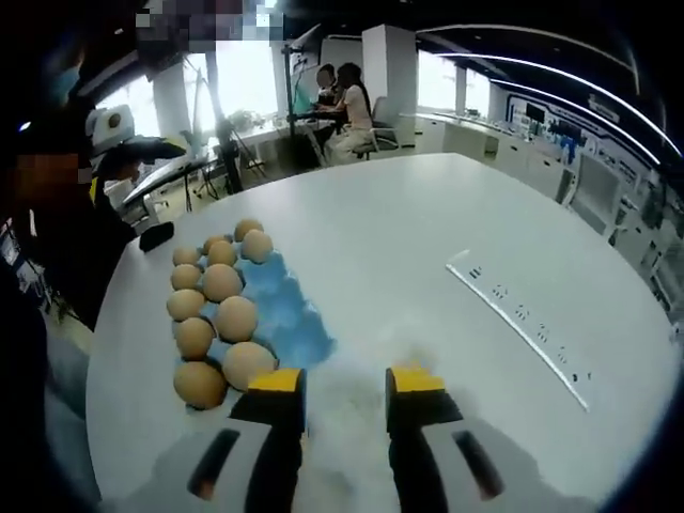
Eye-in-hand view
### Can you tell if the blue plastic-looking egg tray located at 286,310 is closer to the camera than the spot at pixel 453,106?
yep

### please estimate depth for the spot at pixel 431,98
3.82 m

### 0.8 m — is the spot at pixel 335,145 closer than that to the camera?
nope

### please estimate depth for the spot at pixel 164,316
0.22 m

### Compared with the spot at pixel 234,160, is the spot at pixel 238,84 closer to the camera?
nope

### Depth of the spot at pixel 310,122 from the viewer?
1.65 m

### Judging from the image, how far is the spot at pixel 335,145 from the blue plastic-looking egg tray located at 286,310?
1.90 m

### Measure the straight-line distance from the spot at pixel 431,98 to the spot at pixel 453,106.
0.86 m

